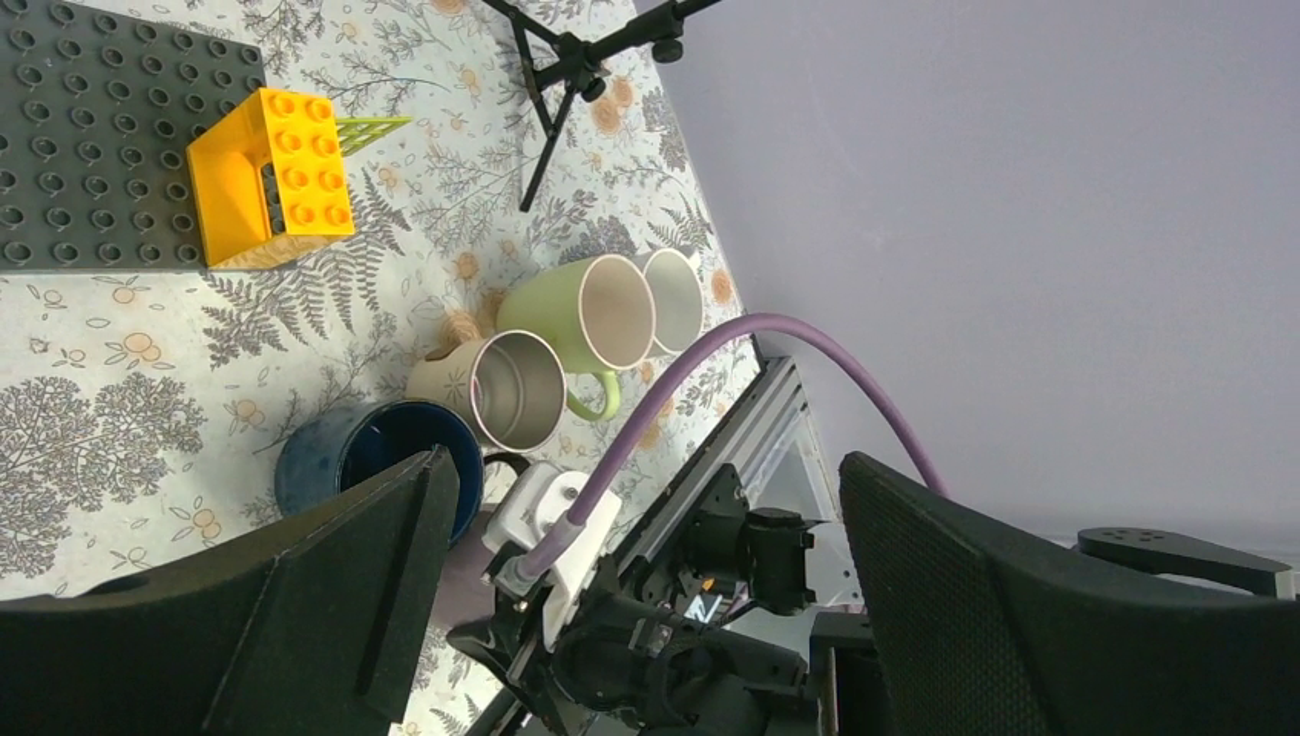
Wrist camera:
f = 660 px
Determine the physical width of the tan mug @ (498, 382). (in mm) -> I'd put it at 84 mm.
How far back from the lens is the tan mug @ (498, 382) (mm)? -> Looks like 469 mm.
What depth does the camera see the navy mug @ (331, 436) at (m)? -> Approximately 0.340 m.
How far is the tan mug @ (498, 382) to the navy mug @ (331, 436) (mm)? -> About 143 mm, straight-line.
